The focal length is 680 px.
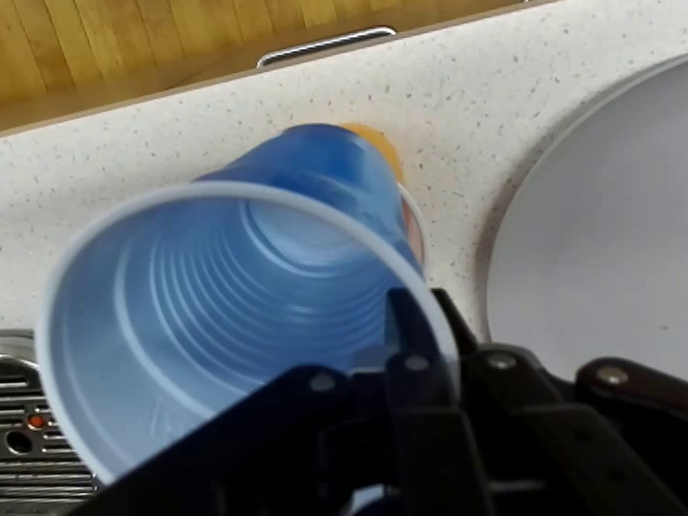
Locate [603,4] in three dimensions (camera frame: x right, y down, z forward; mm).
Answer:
(126, -124, 344)

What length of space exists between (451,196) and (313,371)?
11.02 inches

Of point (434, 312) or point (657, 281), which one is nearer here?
point (434, 312)

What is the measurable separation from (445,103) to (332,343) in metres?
0.198

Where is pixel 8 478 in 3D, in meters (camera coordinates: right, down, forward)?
(-0.235, 0.155, 0.458)

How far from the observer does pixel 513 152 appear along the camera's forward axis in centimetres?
37.6

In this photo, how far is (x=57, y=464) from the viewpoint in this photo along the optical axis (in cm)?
44.9

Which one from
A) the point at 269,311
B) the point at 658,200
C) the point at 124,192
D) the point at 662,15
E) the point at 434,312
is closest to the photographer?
the point at 434,312

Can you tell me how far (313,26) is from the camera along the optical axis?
1.162 meters

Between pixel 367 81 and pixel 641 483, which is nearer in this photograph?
pixel 641 483

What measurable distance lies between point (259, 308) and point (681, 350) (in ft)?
0.947

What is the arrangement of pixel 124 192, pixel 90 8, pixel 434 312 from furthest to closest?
pixel 90 8, pixel 124 192, pixel 434 312

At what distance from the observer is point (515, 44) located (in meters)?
0.356

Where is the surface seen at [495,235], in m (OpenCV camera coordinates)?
(0.086, -0.013, 0.395)

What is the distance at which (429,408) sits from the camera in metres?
0.107

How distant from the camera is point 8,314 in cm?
45.8

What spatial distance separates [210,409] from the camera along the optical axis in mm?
192

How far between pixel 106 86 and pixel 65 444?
95.0cm

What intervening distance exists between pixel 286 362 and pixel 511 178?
0.216 meters

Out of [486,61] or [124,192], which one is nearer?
[486,61]

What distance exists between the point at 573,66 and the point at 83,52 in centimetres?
109.0

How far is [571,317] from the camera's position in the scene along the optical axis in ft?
1.326

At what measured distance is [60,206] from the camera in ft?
1.381
